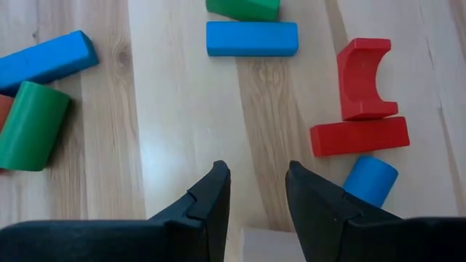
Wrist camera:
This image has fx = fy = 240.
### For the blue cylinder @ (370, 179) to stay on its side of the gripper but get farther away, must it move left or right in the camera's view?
Right

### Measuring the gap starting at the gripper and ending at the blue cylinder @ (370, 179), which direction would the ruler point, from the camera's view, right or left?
Right

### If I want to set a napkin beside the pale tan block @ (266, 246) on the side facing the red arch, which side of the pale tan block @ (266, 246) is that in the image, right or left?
Right

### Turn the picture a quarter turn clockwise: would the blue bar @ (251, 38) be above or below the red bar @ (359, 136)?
Above

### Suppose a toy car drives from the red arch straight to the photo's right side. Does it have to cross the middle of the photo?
No

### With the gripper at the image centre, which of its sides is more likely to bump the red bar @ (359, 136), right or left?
Right

